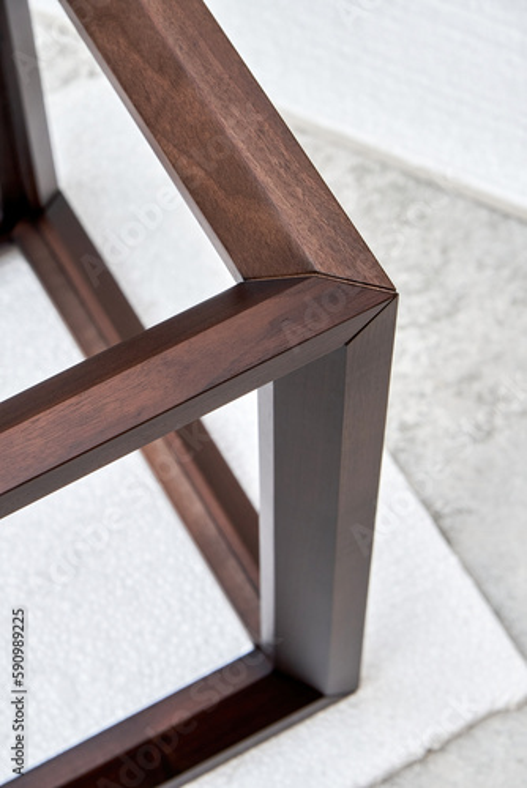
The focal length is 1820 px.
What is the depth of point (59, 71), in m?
1.88
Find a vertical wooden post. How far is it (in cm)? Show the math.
Location: (322, 505)
Edge pixels: (306, 681), (395, 300)
Apparent size = sqrt((395 - 306)^2 + (681 - 300)^2) = 391 px
Physical size: about 26.0 cm
Distance = focal length * physical size / apparent size = 1820 * 26.0 / 391 = 121.0 cm
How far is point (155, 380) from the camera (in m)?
1.01
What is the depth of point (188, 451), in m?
1.55
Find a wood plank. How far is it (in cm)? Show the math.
Location: (171, 453)
Edge pixels: (41, 216), (259, 632)
Apparent size = sqrt((259 - 41)^2 + (632 - 216)^2) = 470 px
Physical size: about 39.8 cm
Distance = focal length * physical size / apparent size = 1820 * 39.8 / 470 = 154.1 cm
